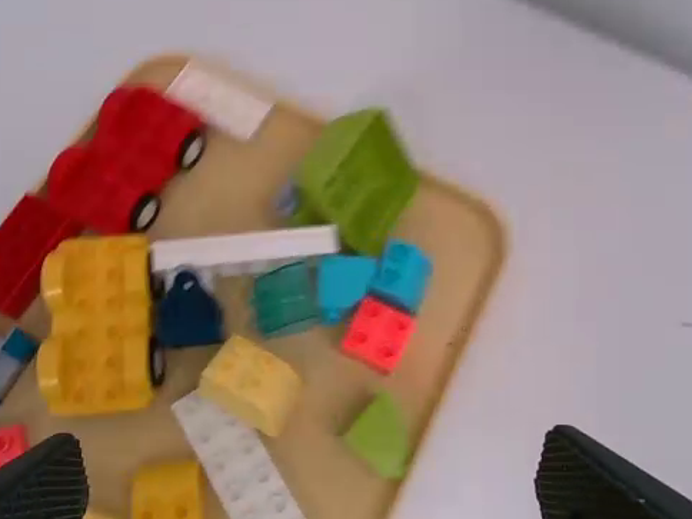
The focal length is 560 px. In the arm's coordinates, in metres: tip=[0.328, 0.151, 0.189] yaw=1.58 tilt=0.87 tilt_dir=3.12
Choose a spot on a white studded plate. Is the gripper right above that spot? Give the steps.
White studded plate: pixel (243, 482)
Spot straight below the gripper: (300, 490)
Error right in the image: about -0.029 m
Error up in the image: about 0.004 m
Image right, in the arm's axes = (cos(yaw), sin(yaw)) = (cos(1.58), sin(1.58)) = (-0.009, 1.000)
Image up, in the arm's axes = (-sin(yaw), cos(yaw)) = (-1.000, -0.009)
Move = error right * image right + error up * image up = -0.029 * (-0.009, 1.000) + 0.004 * (-1.000, -0.009) = (-0.004, -0.029) m
Target = tip + move = (0.328, 0.151) + (-0.004, -0.029) = (0.324, 0.122) m
Length of the move = sqrt((-0.004)^2 + (-0.029)^2) = 0.029 m
Lined up (within 0.02 m)? 0.029 >= 0.02, so no
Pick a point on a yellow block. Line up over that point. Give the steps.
Yellow block: pixel (250, 386)
Spot straight below the gripper: (300, 490)
Error right in the image: about -0.026 m
Error up in the image: about 0.048 m
Image right, in the arm's axes = (cos(yaw), sin(yaw)) = (cos(1.58), sin(1.58)) = (-0.009, 1.000)
Image up, in the arm's axes = (-sin(yaw), cos(yaw)) = (-1.000, -0.009)
Move = error right * image right + error up * image up = -0.026 * (-0.009, 1.000) + 0.048 * (-1.000, -0.009) = (-0.048, -0.026) m
Target = tip + move = (0.328, 0.151) + (-0.048, -0.026) = (0.280, 0.125) m
Length of the move = sqrt((-0.048)^2 + (-0.026)^2) = 0.055 m
Lined up already (within 0.02 m)? 0.055 >= 0.02, so no
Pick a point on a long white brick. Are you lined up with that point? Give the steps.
Long white brick: pixel (243, 249)
Spot straight below the gripper: (300, 490)
Error right in the image: about -0.031 m
Error up in the image: about 0.119 m
Image right, in the arm's axes = (cos(yaw), sin(yaw)) = (cos(1.58), sin(1.58)) = (-0.009, 1.000)
Image up, in the arm's axes = (-sin(yaw), cos(yaw)) = (-1.000, -0.009)
Move = error right * image right + error up * image up = -0.031 * (-0.009, 1.000) + 0.119 * (-1.000, -0.009) = (-0.119, -0.032) m
Target = tip + move = (0.328, 0.151) + (-0.119, -0.032) = (0.209, 0.119) m
Length of the move = sqrt((-0.119)^2 + (-0.032)^2) = 0.123 m
Lined up (within 0.02 m)? 0.123 >= 0.02, so no
